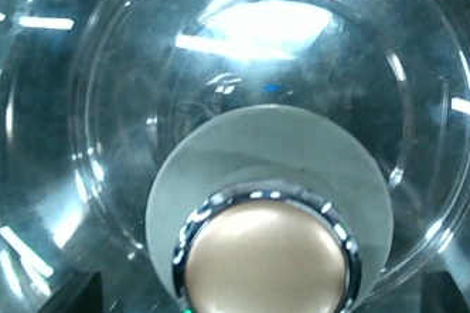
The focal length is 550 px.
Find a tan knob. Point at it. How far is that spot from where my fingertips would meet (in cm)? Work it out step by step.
Where the fingertips would meet: at (263, 283), depth ~ 16.4 cm
Tan knob: at (266, 266), depth ~ 13.0 cm
Ahead = object depth - fingertip depth = 13.0 - 16.4 = -3.4 cm
Right of the fingertips ~ 0.3 cm
Down from the fingertips ~ -1.7 cm
Total distance = sqrt(ahead**2 + right**2 + down**2) = sqrt((-3.4)**2 + 0.3**2 + (-1.7)**2) = 3.8 cm
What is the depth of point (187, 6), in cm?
24.8
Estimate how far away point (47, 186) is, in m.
0.222
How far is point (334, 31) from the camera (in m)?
0.272
